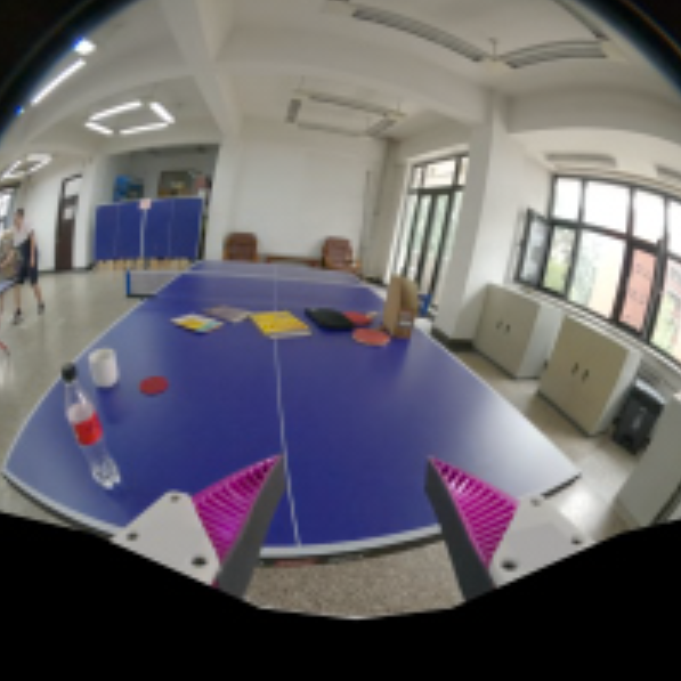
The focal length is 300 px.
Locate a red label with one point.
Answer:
[90,429]

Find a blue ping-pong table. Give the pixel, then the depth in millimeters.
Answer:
(350,395), 841 millimeters

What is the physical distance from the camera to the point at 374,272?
7.126 m

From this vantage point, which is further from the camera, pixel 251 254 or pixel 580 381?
pixel 251 254

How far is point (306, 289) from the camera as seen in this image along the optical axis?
6.714 feet

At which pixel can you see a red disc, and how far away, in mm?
(155,384), 714 mm

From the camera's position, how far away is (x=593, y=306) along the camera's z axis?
9.349 ft

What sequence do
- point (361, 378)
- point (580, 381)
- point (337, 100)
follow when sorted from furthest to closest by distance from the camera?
point (337, 100)
point (580, 381)
point (361, 378)

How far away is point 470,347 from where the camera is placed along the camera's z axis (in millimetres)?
3821

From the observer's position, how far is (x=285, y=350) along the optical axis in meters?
1.059

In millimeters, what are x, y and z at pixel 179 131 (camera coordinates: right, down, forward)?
(-3828, -4869, 4816)

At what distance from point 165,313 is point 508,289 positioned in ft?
11.226

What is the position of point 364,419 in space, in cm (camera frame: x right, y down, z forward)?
(6.0, 20.0, 74.2)

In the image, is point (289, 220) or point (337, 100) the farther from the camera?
point (289, 220)

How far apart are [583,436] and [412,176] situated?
235.43 inches

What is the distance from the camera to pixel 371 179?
634.3 centimetres

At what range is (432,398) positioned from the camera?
2.903ft

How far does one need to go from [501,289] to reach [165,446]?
3.675 meters

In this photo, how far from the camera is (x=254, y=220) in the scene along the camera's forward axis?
6156mm

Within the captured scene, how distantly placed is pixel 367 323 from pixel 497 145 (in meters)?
3.213

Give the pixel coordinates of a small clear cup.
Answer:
[104,371]
